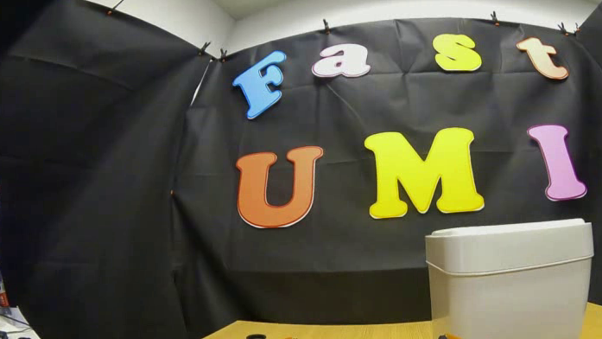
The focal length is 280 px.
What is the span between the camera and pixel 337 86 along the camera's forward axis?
91.5 cm

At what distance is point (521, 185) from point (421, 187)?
11.91 inches

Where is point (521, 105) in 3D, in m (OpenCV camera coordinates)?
(0.689, -0.293, 0.684)

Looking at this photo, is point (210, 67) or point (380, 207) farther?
point (210, 67)

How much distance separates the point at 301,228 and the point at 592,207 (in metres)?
0.928

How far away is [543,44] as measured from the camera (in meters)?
0.717

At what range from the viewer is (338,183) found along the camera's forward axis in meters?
0.787

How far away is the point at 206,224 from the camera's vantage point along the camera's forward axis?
2.716 feet

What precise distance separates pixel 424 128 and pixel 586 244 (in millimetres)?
650

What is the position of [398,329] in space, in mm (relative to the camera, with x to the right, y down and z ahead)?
(224, 443, 536)

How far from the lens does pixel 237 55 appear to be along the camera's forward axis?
1.108 m

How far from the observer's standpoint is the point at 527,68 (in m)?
0.715

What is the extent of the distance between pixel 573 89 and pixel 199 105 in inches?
54.68

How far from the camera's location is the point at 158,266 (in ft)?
2.453

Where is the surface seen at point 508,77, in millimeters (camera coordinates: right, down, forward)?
(681, -428, 733)

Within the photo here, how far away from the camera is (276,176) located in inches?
33.77

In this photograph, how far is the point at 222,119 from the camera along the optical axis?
0.978 meters

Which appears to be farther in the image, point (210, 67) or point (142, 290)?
point (210, 67)

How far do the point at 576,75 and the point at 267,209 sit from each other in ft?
4.204

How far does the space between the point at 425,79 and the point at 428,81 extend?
0.014m
